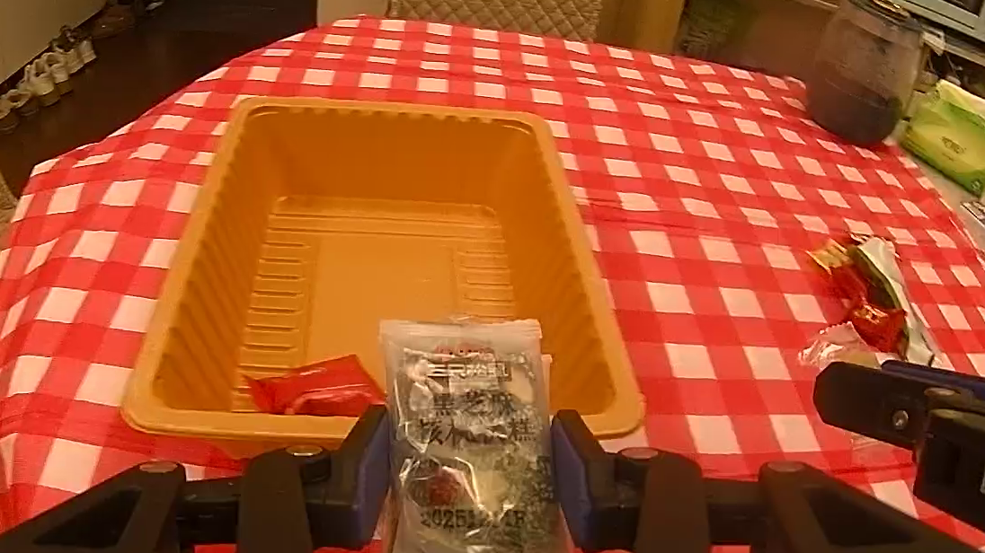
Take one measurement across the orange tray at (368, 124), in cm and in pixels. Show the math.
Real size ≈ 21.9 cm
Edge pixels: (164, 279), (596, 262)
Size in pixels = sqrt((596 - 164)^2 + (279 - 262)^2) = 432 px
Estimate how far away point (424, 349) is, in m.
0.160
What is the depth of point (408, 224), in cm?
45.7
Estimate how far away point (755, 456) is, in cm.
33.8
